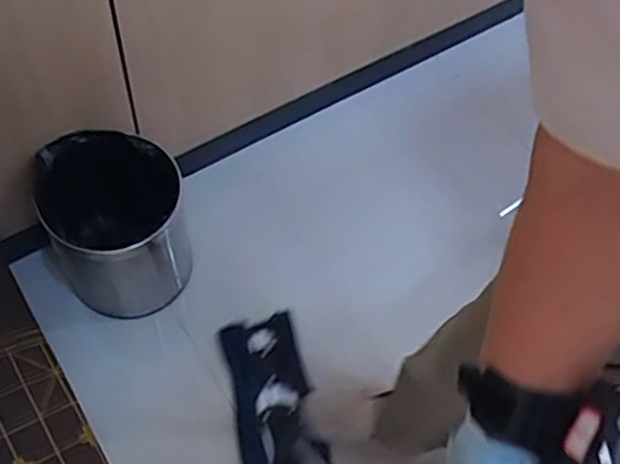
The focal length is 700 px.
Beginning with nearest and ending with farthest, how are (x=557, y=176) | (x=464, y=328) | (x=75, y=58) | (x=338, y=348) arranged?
(x=557, y=176) → (x=464, y=328) → (x=75, y=58) → (x=338, y=348)

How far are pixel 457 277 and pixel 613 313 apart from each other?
113.6cm

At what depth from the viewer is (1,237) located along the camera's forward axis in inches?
46.64

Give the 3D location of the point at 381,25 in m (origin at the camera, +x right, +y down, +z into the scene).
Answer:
(0.141, -0.408, 1.395)

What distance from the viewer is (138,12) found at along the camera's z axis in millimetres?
998

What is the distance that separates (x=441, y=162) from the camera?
1541 millimetres

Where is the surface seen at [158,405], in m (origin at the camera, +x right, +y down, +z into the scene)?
(-0.266, 0.305, 1.220)

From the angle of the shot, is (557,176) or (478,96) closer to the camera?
(557,176)

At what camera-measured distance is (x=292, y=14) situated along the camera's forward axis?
1248mm

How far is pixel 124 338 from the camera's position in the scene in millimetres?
1236

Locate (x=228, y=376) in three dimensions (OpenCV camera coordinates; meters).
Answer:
(-0.145, 0.258, 1.252)

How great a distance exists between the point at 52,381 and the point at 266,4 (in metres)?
0.70

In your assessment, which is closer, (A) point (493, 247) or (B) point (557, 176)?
(B) point (557, 176)

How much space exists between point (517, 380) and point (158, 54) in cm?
86.0

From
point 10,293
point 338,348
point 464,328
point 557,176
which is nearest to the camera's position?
point 557,176

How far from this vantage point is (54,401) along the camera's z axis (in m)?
0.99

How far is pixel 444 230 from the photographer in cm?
153.5

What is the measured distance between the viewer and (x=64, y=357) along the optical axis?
1218 millimetres

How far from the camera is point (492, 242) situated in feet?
5.12

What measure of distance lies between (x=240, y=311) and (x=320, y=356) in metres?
0.20

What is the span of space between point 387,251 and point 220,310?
399 millimetres

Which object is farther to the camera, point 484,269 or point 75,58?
point 484,269

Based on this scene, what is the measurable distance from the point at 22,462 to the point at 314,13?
0.88m
